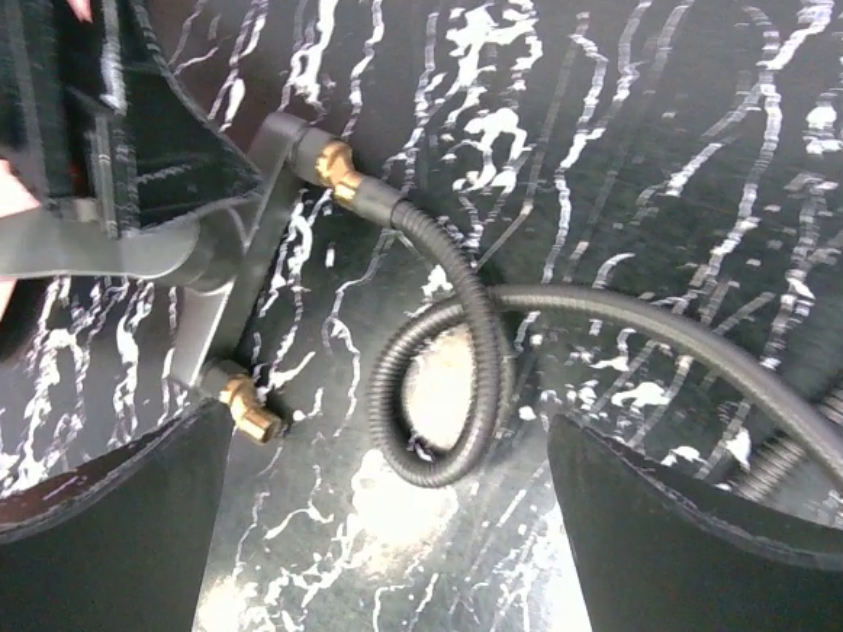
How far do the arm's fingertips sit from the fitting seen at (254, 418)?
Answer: 194 mm
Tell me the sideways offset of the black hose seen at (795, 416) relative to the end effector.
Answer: 154 mm right
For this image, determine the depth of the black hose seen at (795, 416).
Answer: 211 mm
